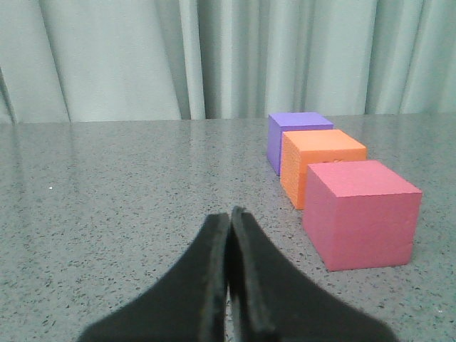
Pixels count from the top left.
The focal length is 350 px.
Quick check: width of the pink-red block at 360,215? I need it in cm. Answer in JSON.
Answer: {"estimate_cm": 8.6}
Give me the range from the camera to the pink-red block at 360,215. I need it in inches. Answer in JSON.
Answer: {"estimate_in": 9.2}
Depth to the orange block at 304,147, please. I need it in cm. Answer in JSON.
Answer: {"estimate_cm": 31.6}
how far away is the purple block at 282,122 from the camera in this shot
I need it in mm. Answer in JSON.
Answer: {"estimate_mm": 396}
